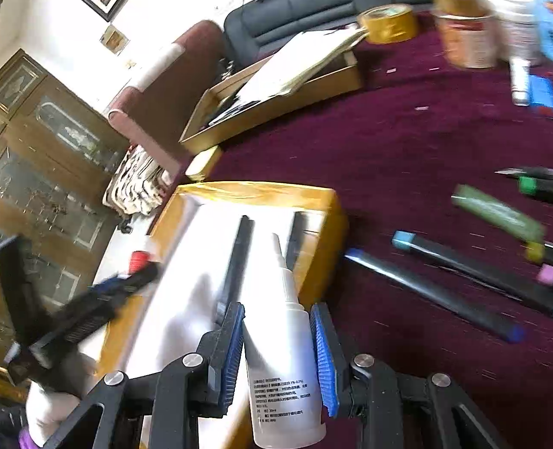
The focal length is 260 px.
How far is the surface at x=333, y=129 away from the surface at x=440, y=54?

220 mm.

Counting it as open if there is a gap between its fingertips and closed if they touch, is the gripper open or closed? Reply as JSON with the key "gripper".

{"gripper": "open"}

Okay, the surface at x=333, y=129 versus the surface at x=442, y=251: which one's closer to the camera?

The surface at x=442, y=251.

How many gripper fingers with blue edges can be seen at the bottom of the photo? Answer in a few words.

Two fingers

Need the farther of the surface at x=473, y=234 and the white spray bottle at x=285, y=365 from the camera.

The surface at x=473, y=234.

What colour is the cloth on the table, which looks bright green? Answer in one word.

Purple

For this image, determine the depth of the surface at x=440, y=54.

269 mm.

